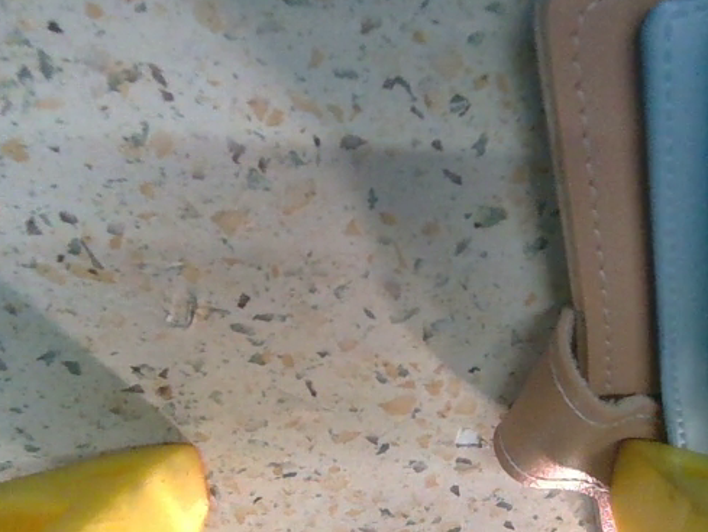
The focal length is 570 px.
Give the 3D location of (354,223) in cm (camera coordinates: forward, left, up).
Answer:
(7.4, 0.0, 0.6)

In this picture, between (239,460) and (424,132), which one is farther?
(239,460)

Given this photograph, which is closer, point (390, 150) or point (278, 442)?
point (390, 150)

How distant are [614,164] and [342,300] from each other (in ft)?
0.130

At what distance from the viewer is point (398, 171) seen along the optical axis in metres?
0.071

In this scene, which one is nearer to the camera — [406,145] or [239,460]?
[406,145]

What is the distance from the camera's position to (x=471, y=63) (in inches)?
2.59

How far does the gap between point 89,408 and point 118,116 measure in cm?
4.5

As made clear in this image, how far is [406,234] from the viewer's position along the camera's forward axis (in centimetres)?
7.5

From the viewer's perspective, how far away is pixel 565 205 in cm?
7.0

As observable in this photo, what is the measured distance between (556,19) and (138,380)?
7.3cm

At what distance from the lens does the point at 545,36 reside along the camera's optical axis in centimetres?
6.0

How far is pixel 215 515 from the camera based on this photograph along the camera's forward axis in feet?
0.318

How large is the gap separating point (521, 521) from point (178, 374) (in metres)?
0.065

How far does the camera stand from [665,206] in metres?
0.065

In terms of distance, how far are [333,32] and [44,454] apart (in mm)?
77

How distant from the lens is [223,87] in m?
0.067

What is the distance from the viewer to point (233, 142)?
70 mm

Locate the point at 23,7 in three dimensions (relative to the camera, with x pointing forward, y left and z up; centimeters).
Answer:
(6.3, 3.6, 2.8)

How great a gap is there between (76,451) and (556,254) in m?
0.079

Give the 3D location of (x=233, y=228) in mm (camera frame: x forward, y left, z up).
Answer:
(75, 16, 5)
